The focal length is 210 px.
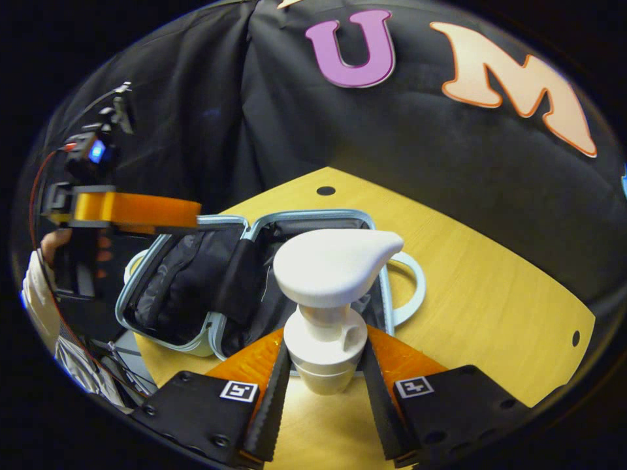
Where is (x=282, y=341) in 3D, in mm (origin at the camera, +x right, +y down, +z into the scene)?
(-20, 74, 113)

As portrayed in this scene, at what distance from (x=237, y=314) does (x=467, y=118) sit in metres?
0.596

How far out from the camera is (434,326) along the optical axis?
0.882 feet

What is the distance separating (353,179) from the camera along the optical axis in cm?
64.9

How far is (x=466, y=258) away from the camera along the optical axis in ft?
1.177

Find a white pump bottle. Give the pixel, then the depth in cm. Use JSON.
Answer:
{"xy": [325, 273], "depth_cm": 7.5}

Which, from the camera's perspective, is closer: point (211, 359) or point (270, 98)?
point (211, 359)

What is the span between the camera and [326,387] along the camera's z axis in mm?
129

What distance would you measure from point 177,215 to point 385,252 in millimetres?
210

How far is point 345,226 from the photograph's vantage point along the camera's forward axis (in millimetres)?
389

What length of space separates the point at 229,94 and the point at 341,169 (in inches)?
25.62

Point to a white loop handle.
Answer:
[413,288]

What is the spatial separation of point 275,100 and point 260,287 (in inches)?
31.38

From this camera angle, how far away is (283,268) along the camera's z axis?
7.8 centimetres

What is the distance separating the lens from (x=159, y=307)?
11.05 inches

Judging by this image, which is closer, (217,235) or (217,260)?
(217,260)

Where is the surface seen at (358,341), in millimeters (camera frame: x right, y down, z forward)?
(24, 67, 100)

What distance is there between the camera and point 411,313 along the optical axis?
25.4 cm

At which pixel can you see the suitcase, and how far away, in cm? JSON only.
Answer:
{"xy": [195, 281], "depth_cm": 32.2}

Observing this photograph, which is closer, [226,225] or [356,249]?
[356,249]
